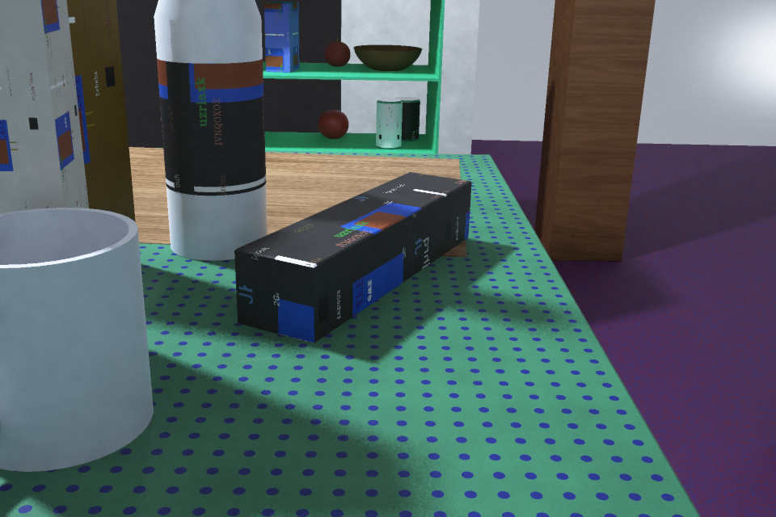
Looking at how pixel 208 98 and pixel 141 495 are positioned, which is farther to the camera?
pixel 208 98

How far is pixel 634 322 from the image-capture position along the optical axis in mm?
2504

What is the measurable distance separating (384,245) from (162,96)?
0.516ft

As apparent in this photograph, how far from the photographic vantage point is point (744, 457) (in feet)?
5.957

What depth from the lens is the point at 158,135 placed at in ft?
13.887

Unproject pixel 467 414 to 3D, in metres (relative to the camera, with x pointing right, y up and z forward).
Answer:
(0.032, -0.062, 0.322)

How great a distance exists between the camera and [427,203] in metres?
0.466

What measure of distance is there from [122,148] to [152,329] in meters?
0.116

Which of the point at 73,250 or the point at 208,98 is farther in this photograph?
the point at 208,98

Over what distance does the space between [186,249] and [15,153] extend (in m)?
0.169

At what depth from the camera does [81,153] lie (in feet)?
1.161

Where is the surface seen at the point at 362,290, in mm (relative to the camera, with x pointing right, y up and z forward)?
(-13, -16, 410)

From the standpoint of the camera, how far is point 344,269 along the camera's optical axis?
1.279ft

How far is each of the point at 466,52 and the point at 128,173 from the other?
231.3 cm

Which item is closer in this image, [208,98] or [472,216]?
[208,98]

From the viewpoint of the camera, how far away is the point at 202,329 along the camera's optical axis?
39.0 centimetres

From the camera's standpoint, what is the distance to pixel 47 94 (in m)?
0.313
